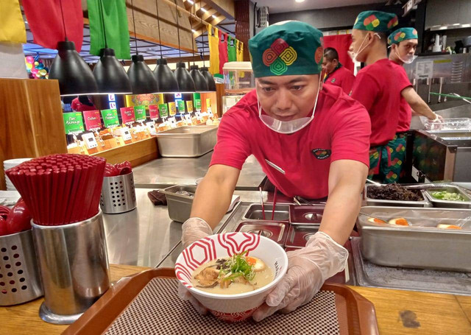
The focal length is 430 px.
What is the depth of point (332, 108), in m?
1.014
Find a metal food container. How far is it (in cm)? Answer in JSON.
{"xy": [395, 202], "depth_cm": 106.6}
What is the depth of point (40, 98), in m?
1.185
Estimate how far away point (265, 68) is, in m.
0.936
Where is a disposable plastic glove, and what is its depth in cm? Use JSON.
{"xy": [188, 238], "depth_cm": 78.2}
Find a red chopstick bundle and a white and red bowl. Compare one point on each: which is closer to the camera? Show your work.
Red chopstick bundle: pixel (59, 187), depth ≈ 63.9 cm
White and red bowl: pixel (229, 249), depth ≈ 70.6 cm
Comparison: 63.9 < 70.6
Closer: red chopstick bundle
